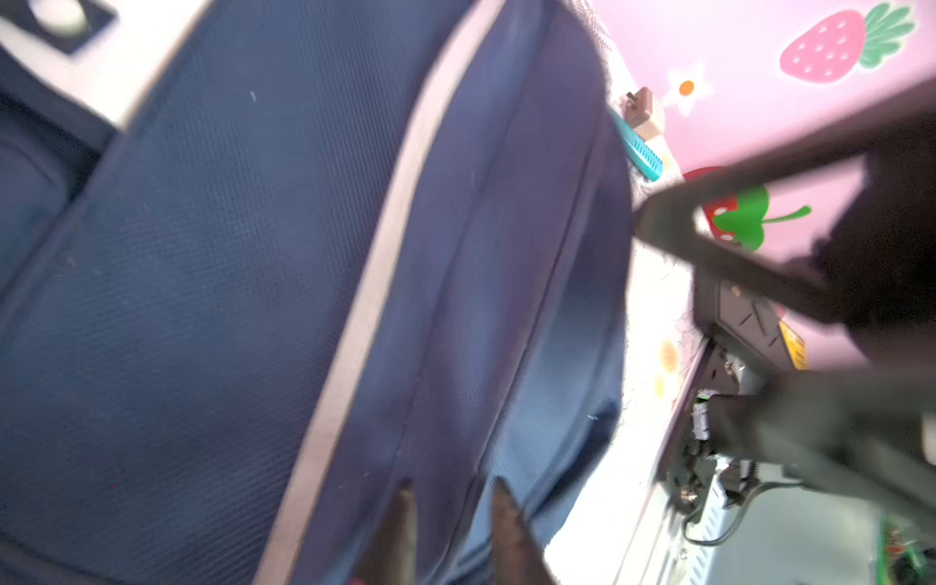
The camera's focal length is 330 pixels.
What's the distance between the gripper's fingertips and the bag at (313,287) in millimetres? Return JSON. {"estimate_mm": 78}
